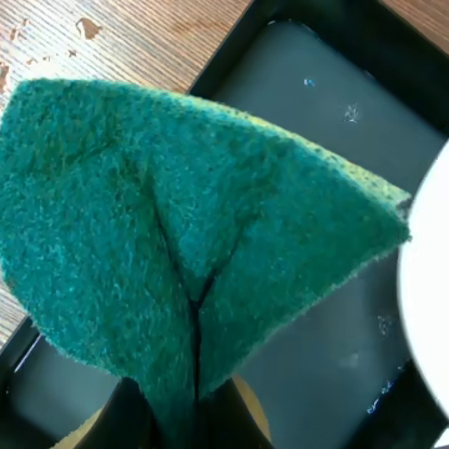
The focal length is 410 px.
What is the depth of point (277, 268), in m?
0.07
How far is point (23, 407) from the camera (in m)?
0.21
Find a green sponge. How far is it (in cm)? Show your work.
Pixel: (182, 222)
Opposite edges: (57, 345), (250, 117)
Apparent size = √((250 − 57)² + (345 − 117)²) = 299 px
Physical size ≈ 5.6 cm
Depth = focal length × physical size / apparent size = 410 × 5.6 / 299 = 7.7 cm
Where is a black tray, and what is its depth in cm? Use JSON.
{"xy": [351, 81], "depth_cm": 21.7}
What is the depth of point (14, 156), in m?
0.08
